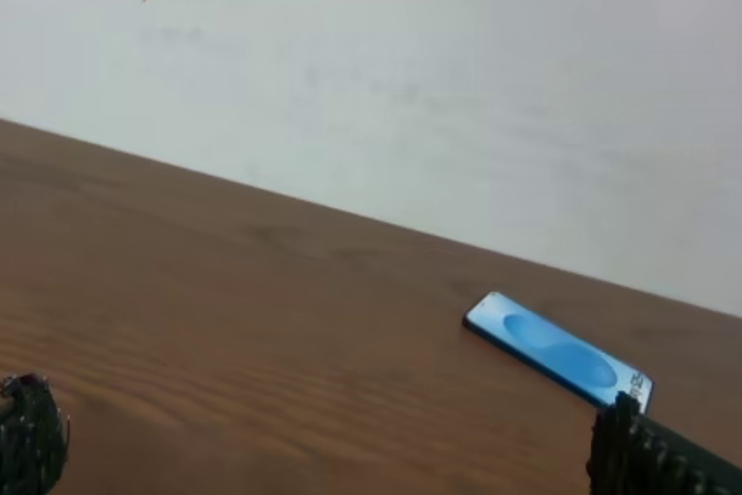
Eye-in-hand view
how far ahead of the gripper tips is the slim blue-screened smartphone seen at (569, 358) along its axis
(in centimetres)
It's 31.0 centimetres.
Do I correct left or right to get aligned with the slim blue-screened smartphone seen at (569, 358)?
It's right for the slim blue-screened smartphone seen at (569, 358).
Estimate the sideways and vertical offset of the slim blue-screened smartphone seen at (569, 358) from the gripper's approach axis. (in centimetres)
In the end effector's frame, pointing the fingers straight at the slim blue-screened smartphone seen at (569, 358) calls for a shift of 20.4 centimetres right and 23.0 centimetres down.
